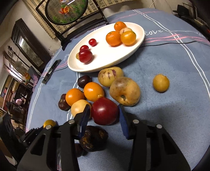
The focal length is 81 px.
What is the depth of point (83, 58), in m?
0.202
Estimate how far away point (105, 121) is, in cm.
9.8
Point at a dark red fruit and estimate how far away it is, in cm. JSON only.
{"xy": [104, 111], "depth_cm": 9.7}
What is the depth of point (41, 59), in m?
1.177
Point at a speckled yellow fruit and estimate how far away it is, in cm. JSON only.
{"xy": [111, 76], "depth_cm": 12.4}
